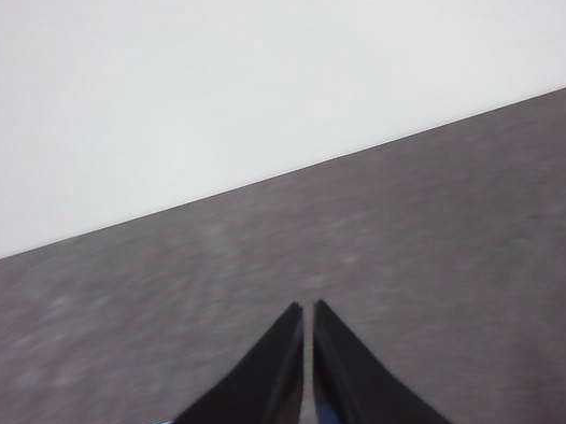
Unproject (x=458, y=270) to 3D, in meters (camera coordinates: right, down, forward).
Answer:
(0.162, 0.054, 0.441)

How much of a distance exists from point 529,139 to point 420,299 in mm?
298

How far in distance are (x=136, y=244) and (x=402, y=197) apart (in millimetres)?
399

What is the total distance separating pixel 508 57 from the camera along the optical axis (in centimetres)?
64.7

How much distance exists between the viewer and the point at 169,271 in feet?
2.065

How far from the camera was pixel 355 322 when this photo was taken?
432 millimetres

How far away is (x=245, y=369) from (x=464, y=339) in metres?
0.328

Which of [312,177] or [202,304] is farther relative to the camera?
[312,177]

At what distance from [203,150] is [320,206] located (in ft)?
0.738

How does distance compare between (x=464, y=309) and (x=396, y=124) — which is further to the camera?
(x=396, y=124)

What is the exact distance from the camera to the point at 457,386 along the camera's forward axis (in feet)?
1.122

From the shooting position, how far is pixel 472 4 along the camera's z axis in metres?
0.617

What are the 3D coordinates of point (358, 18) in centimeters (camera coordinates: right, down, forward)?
(10.1, -25.8, 63.9)

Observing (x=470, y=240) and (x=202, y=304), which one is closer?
(x=470, y=240)

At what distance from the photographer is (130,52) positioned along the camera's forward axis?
0.686 metres

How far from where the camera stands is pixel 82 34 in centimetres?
67.8

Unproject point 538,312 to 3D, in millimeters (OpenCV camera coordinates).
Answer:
(197, 78, 369)

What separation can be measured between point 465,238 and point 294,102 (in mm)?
339

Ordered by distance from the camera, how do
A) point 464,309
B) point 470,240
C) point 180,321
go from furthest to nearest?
point 180,321 → point 470,240 → point 464,309

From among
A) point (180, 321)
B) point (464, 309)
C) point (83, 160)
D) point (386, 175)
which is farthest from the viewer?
point (83, 160)

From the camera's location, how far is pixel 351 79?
0.681 m

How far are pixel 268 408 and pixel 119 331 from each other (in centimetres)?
51.6

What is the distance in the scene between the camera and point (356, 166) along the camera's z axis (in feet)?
2.310
